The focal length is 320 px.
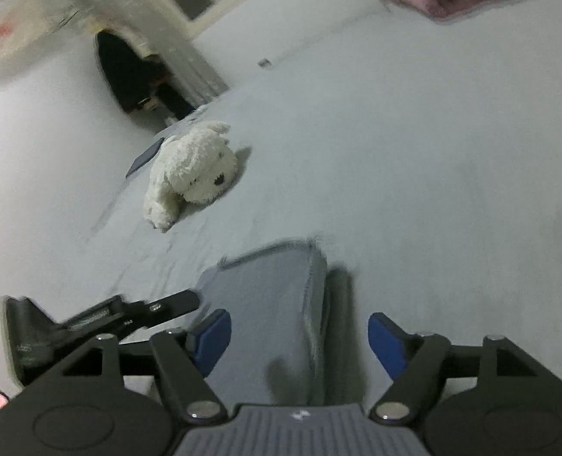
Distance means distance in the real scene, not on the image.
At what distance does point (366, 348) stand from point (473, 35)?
0.543 metres

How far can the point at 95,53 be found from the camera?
6.562 feet

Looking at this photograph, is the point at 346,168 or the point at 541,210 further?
the point at 346,168

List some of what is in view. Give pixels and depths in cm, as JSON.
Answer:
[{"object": "white plush dog", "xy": [193, 172], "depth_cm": 52.1}]

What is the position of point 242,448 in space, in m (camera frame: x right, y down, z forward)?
(-0.007, 0.038, 0.047)

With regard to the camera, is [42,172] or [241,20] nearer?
[42,172]

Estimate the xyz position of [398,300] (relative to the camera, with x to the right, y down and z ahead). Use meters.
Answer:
(0.083, 0.051, 0.215)

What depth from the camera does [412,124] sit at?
0.349 m

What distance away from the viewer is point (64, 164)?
5.549 feet

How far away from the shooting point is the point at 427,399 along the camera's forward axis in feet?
0.196

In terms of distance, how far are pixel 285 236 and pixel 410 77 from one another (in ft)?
1.066

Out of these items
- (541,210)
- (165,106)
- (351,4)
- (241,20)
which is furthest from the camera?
(165,106)

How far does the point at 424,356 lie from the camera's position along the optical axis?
0.076 metres

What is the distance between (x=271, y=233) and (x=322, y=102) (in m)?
0.319

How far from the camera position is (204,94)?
2293 millimetres

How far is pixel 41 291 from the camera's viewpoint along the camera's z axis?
4.561ft

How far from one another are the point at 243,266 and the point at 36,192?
1914 mm

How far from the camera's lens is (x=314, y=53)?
0.913 meters
